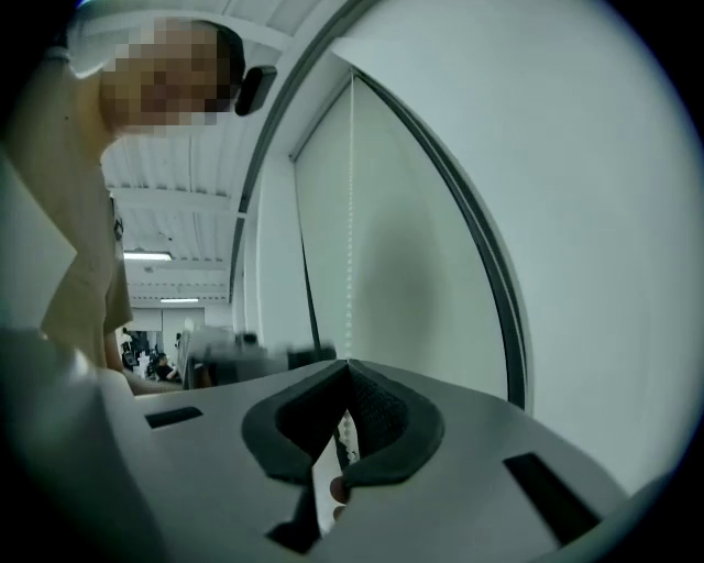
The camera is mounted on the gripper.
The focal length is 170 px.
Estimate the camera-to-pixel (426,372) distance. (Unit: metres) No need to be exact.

0.38

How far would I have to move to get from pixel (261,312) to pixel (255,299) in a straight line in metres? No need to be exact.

0.98

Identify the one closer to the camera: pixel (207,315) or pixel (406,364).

pixel (406,364)

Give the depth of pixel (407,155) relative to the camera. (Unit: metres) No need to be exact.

0.41

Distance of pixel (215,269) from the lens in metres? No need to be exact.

3.02

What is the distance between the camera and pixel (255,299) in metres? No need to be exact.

1.51

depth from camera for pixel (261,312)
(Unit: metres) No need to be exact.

0.68

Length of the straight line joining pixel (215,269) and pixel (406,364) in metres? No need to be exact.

4.00

